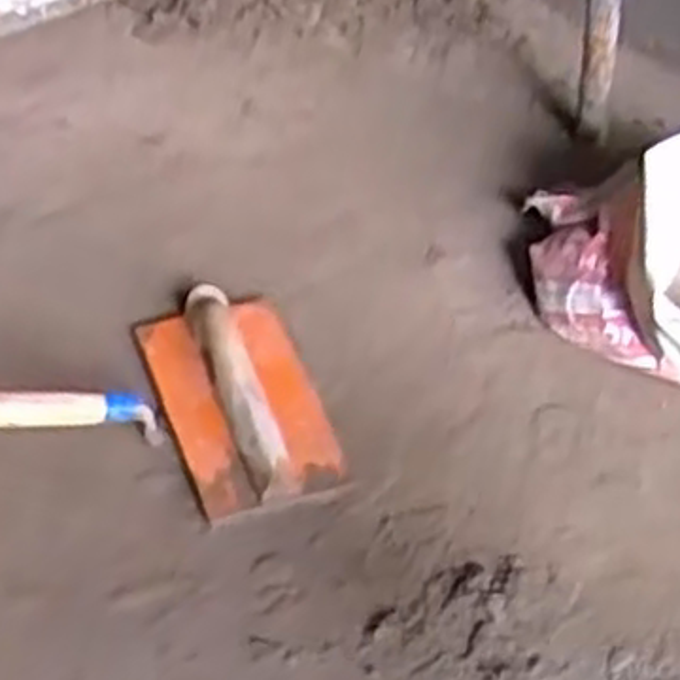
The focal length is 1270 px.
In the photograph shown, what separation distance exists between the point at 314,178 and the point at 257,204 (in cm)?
8.4

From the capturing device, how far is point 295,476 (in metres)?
1.292

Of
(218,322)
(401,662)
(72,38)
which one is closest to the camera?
(401,662)

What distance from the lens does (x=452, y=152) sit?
1752 millimetres

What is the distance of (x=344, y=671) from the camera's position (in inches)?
45.25

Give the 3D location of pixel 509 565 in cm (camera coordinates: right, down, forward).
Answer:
(16.5, 22.1, 122.3)

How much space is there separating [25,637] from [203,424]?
0.935 feet

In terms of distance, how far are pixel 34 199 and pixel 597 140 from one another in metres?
0.740

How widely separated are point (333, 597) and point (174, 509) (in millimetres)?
200

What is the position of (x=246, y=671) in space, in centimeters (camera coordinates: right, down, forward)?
(-8.7, 30.3, 115.2)

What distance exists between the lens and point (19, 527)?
1294 mm

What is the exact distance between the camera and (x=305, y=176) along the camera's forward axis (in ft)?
5.746

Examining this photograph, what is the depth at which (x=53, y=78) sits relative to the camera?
1.881m

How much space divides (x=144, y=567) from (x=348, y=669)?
0.232 m

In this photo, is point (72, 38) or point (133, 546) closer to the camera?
point (133, 546)

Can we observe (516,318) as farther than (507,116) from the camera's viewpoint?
No

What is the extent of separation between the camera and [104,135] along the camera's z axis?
183.6cm

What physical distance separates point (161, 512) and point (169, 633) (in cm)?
14.5

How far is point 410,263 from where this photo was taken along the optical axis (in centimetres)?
161.8

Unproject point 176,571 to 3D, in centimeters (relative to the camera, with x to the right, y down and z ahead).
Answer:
(-15.8, 22.5, 123.6)

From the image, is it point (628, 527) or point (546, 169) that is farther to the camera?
point (546, 169)

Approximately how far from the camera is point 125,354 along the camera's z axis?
1481 millimetres

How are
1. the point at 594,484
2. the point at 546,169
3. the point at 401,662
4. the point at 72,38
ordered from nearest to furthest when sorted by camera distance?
the point at 401,662 → the point at 594,484 → the point at 546,169 → the point at 72,38
